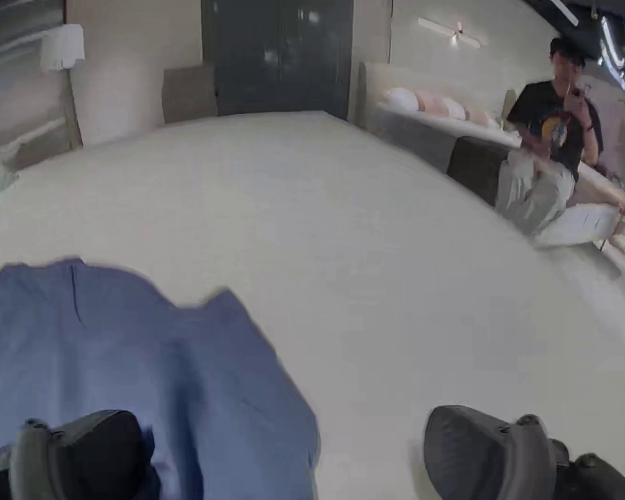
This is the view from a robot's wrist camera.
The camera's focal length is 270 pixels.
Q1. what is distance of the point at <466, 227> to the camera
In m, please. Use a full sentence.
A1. The point at <466, 227> appears at a camera distance of 0.335 m.

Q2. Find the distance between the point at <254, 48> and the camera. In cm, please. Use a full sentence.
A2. From the lens, the point at <254, 48> is about 207.6 cm away.

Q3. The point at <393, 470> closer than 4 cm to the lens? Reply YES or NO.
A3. NO.

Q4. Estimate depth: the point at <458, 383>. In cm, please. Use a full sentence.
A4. The point at <458, 383> has a depth from the camera of 15.3 cm.

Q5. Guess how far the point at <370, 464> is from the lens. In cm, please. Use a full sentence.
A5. The z-distance from the camera to the point at <370, 464> is 10.9 cm.

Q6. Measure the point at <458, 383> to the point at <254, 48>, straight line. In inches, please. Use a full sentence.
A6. The Euclidean distance from the point at <458, 383> to the point at <254, 48> measures 112.1 in.

